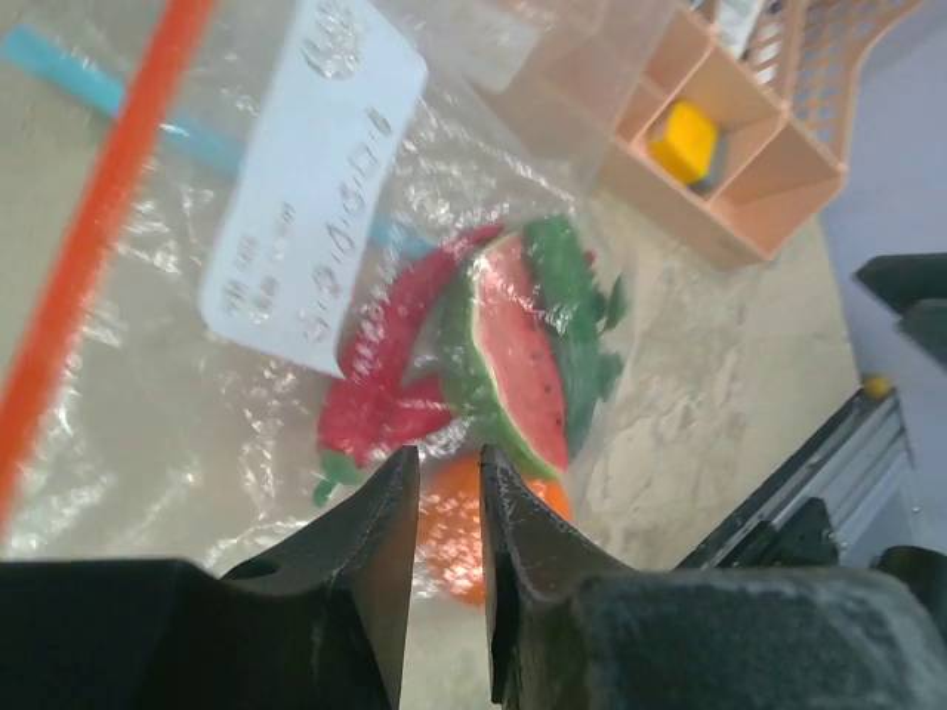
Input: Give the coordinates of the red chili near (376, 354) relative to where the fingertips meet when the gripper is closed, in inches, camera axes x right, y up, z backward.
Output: -1.7, 1.1, -5.1
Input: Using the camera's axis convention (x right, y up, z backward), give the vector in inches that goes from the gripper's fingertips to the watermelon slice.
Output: 0.7, 0.6, -4.5
